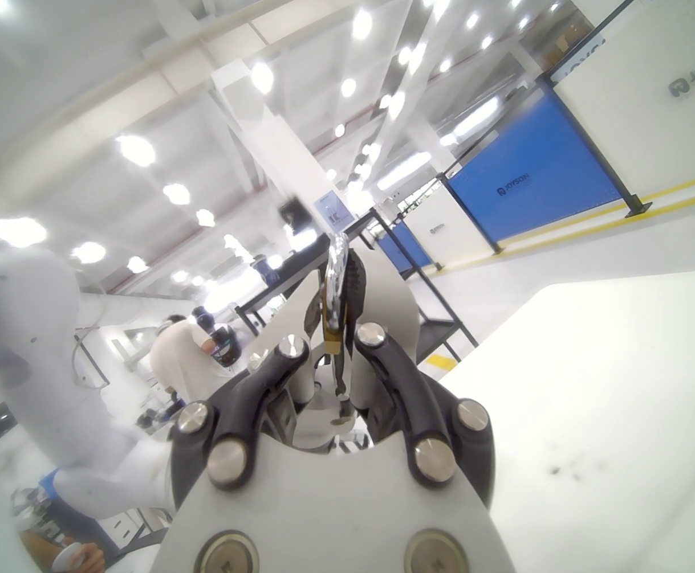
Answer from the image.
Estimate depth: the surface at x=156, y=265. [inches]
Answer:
226.1 inches
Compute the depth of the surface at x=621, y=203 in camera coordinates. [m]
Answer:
1.882 metres
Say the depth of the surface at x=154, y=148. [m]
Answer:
3.659 metres
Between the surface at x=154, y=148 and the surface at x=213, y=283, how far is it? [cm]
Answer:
391.6 centimetres
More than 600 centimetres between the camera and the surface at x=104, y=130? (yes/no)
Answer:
no
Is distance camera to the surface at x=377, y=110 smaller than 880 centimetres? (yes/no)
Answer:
yes
